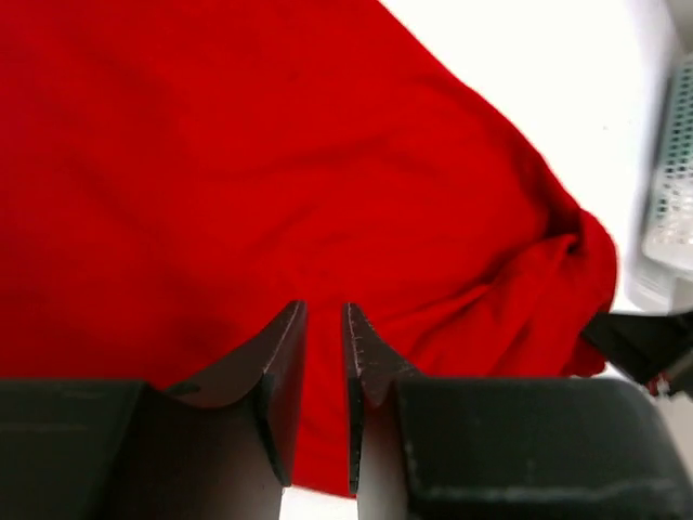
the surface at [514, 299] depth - 12.4 inches.
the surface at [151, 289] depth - 7.0 inches.
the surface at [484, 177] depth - 12.3 inches.
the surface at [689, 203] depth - 20.7 inches.
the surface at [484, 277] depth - 12.7 inches.
